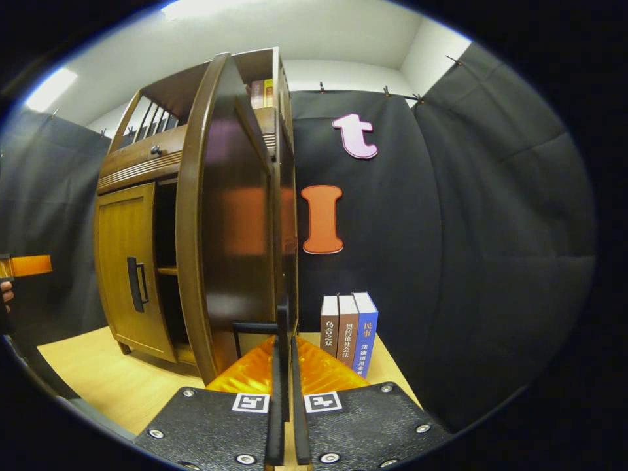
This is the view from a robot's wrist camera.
**I'd like the distance from the camera to the point at x=396, y=171. A rough figure will do. Answer in a sentence.**
From where the picture was taken, the point at x=396, y=171 is about 75 cm away.

**what is distance between the point at x=396, y=171 and the point at x=197, y=176
A rough figure will do. Answer in a sentence.**
The straight-line distance between the point at x=396, y=171 and the point at x=197, y=176 is 80 cm.

**For this image, determine the depth of the point at x=316, y=297. A rough figure will do. Answer in a sentence.**
The range from the camera to the point at x=316, y=297 is 72 cm.

**I need to know which is nearer the camera, the point at x=197, y=176 or the point at x=416, y=288. Answer in a sentence.**
The nearer to the camera, of the point at x=197, y=176 and the point at x=416, y=288, is the point at x=197, y=176.

**Between the point at x=394, y=371 and the point at x=155, y=190, which is nearer the lens? Answer in a sentence.**
When the point at x=155, y=190 and the point at x=394, y=371 are compared by distance to the camera, the closer is the point at x=155, y=190.

**Compute the depth of the point at x=355, y=384 in camera coordinates. A rough figure will do. Answer in a sentence.**
Relative to the camera, the point at x=355, y=384 sits at a depth of 7 cm.

**Find the distance between the point at x=394, y=371 and the point at x=355, y=384. A rough figure will do. Answer in a sentence.**
The distance separating the point at x=394, y=371 and the point at x=355, y=384 is roughly 46 cm.

